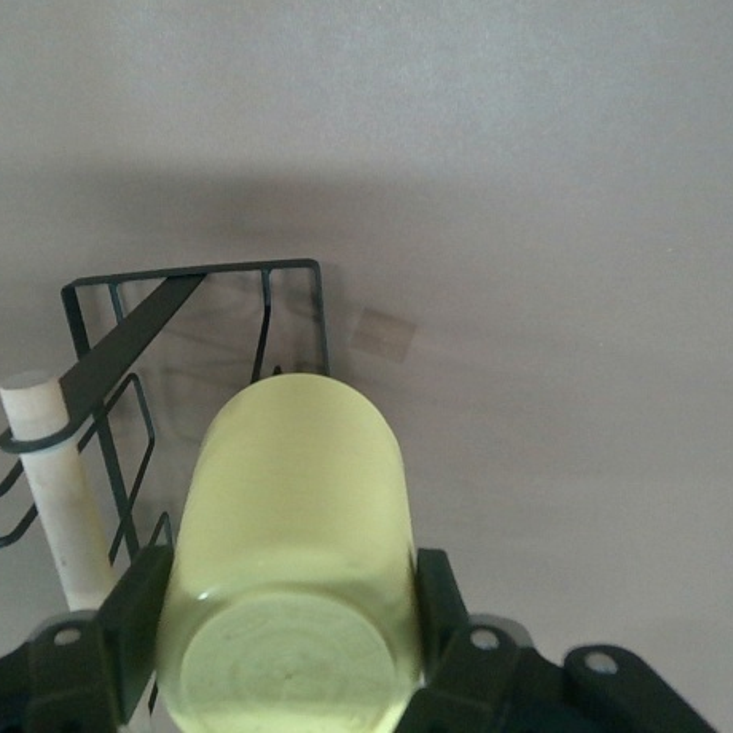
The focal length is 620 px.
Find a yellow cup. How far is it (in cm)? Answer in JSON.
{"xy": [290, 633], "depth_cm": 12.0}
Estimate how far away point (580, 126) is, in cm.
28.6
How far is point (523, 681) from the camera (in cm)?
10.8
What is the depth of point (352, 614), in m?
0.119
